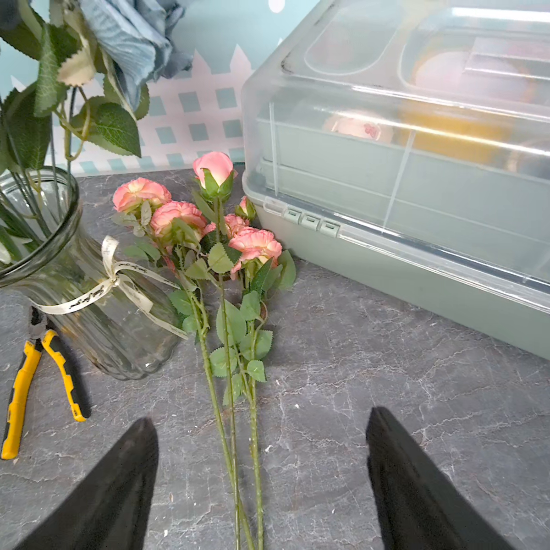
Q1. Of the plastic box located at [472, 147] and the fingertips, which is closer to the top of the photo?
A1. The plastic box located at [472, 147] is closer to the top edge than the fingertips.

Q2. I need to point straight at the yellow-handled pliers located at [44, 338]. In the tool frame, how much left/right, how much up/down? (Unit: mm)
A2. It's 270 mm to the left and 162 mm down.

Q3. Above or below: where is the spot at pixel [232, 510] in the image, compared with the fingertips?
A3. The spot at pixel [232, 510] appears below the fingertips in the image.

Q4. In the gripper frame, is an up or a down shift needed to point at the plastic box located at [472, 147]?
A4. In the end effector's frame, pointing straight at the plastic box located at [472, 147] requires the gripper to move up.

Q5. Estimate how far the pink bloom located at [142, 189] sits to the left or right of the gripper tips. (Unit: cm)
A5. Should be 15.9 cm to the left.

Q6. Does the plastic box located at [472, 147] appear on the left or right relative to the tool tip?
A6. Right!

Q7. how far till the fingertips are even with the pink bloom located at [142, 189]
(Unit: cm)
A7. Something like 35.8 cm.

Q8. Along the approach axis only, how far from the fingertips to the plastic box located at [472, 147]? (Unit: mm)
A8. 155 mm more.

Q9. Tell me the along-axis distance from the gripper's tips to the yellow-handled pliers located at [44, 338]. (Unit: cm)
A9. Close to 24.5 cm.

